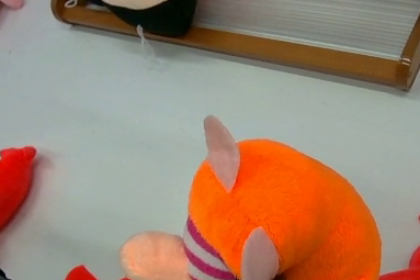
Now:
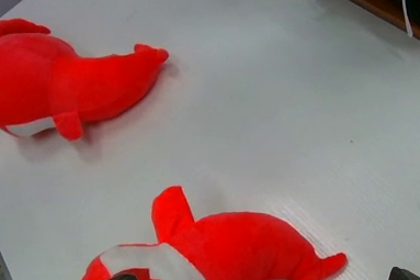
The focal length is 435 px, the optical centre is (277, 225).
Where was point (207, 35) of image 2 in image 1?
[67, 119]
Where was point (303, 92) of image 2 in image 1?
[171, 139]
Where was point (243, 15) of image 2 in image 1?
[95, 90]
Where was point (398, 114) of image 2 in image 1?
[259, 128]
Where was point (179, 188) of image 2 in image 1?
[82, 268]
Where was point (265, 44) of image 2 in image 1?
[123, 108]
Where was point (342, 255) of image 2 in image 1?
hidden
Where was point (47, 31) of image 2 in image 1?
out of view
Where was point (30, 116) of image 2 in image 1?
out of view
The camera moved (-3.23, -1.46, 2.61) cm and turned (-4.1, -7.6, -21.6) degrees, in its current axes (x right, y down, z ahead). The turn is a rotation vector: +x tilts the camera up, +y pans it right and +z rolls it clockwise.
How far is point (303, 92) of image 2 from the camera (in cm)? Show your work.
Match in image 1: (171, 139)
Lens distortion: small
Without the rotation = (171, 139) rotated by (4.1, 7.6, 21.6) degrees = (272, 86)
Parallax in x = 272 - 303 = -31 px
Pixels from centre = 272 - 277 = -5 px
Depth = (focal length · move right - pixels from centre · move ahead) / parallax = (435 · (-3.23) - (-5) · 2.61) / (-31) = (-1405.05 - (-13.05)) / (-31) = -1392 / (-31) = 44.9 cm
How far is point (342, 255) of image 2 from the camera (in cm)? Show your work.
Match in image 1: hidden, so can't triangulate
Depth by eye ≈ 36.7 cm
